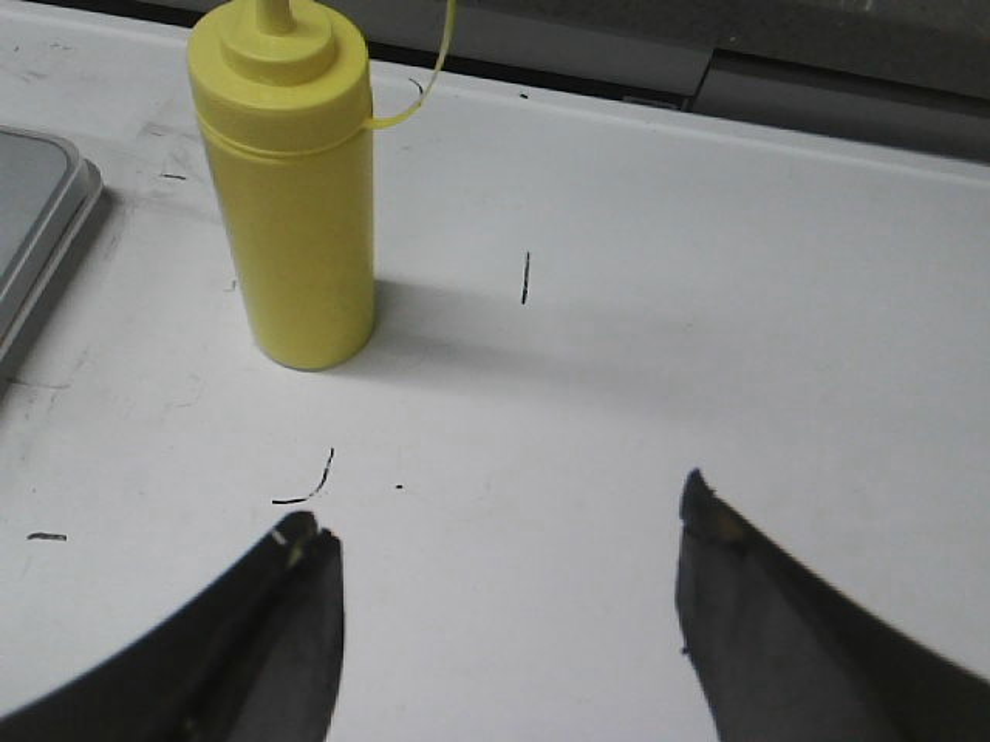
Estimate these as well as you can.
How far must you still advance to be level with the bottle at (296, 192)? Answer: 0.181 meters
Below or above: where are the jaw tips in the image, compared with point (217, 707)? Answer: above
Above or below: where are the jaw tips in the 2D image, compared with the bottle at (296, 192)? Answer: below
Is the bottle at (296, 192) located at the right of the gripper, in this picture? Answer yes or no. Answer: no
